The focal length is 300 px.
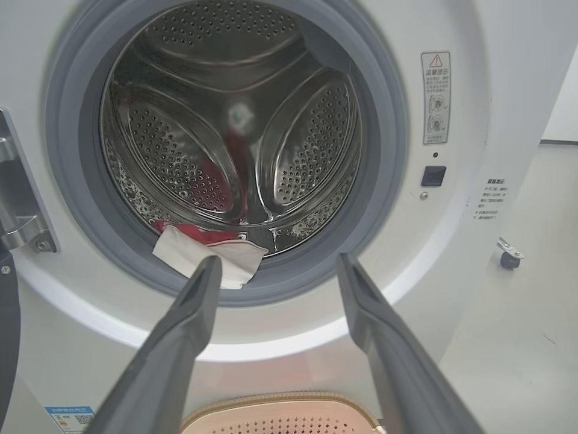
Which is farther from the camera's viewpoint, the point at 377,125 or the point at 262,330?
the point at 262,330

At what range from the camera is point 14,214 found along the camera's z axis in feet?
0.845

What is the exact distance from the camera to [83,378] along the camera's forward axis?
34.7cm

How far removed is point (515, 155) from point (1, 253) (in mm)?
484

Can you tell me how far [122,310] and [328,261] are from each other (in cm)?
25.5

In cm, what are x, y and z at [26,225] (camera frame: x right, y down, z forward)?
(-24.5, 0.7, 25.5)

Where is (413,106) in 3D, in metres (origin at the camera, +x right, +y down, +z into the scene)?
(0.114, -0.101, 0.278)

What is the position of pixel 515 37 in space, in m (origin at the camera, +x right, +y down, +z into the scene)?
(0.181, -0.145, 0.241)

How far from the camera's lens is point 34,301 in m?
0.305

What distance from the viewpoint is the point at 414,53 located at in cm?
25.6

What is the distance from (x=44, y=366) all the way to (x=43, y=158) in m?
0.268

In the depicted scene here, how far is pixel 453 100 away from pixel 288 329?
1.049 feet

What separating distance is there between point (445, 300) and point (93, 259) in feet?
1.347

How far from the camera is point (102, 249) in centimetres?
29.4

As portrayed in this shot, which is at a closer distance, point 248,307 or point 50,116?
point 50,116

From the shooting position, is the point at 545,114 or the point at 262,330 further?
the point at 262,330

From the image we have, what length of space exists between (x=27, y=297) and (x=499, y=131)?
20.36 inches

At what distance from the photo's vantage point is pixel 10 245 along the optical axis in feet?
0.790

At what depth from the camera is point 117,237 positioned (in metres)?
0.298

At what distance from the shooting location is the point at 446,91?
0.898 feet

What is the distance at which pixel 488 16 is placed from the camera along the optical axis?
0.236 m
